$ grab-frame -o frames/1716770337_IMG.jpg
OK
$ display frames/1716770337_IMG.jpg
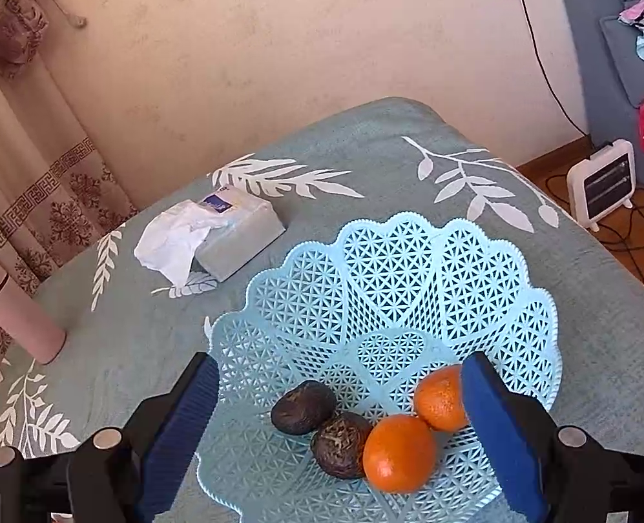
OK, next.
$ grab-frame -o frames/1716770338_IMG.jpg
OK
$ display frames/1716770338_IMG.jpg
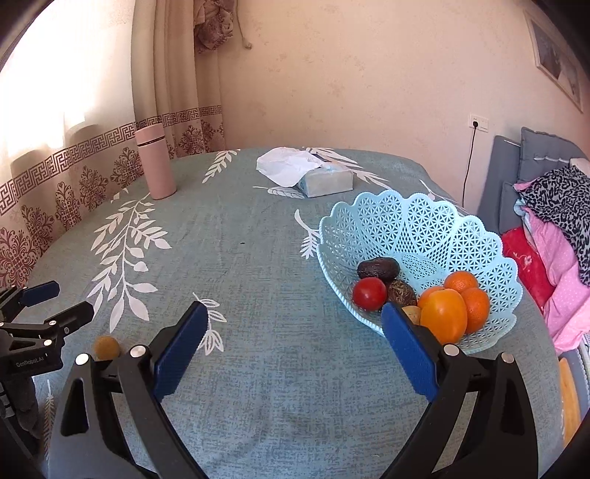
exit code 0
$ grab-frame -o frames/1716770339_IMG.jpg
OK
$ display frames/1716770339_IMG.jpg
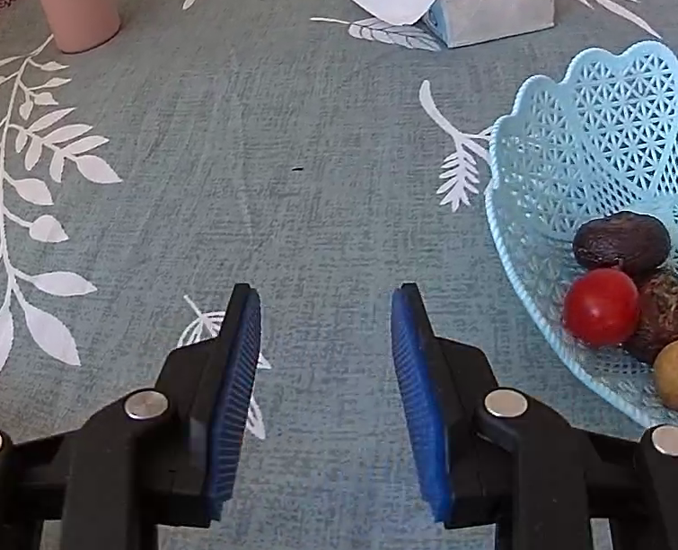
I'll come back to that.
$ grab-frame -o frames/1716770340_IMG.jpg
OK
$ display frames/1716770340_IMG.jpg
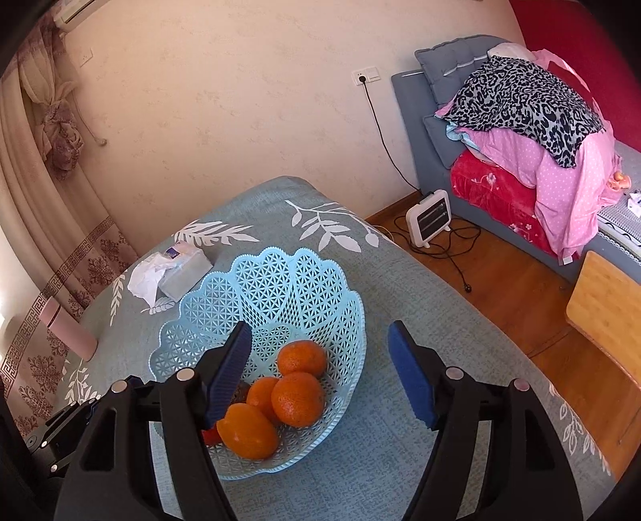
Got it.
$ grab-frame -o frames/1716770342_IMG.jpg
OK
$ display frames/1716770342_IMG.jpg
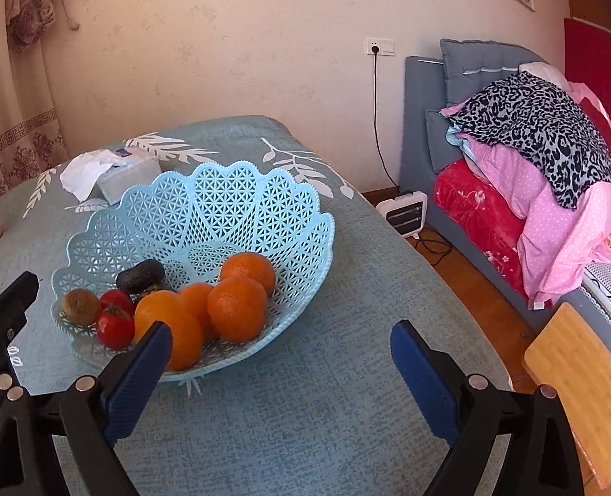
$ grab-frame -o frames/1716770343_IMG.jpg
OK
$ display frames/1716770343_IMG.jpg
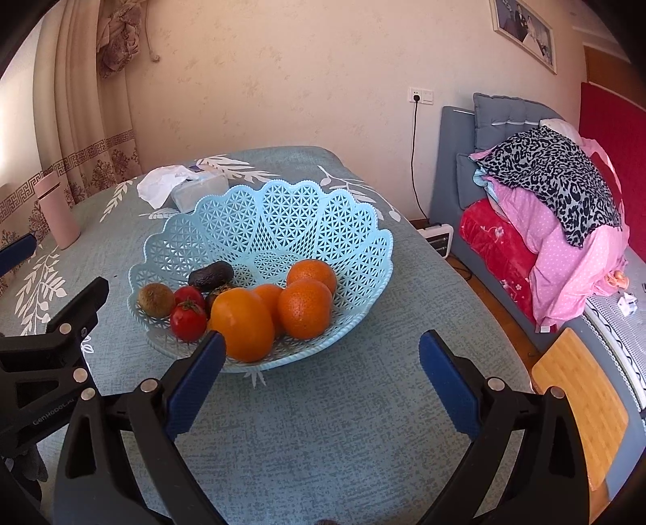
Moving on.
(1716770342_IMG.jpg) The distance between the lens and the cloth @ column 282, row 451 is 12 cm.
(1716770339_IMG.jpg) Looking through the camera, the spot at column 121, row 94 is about 35 cm away.
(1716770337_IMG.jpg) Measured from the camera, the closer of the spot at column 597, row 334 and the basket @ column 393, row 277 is the spot at column 597, row 334.
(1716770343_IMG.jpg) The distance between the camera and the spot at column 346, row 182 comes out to 40 cm.
